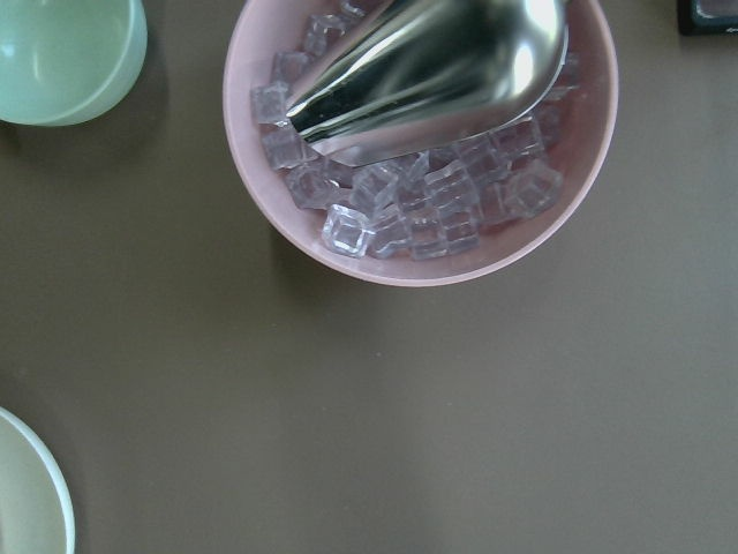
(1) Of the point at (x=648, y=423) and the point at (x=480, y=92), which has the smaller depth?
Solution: The point at (x=480, y=92) sits closer.
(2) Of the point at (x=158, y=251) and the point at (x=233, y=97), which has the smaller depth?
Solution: The point at (x=233, y=97) sits closer.
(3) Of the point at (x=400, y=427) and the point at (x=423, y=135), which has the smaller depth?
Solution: The point at (x=423, y=135) sits closer.
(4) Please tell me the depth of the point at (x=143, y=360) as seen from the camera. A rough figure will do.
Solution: Somewhere near 38 cm.
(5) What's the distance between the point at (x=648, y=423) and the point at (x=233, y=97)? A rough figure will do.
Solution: Estimated: 32 cm.
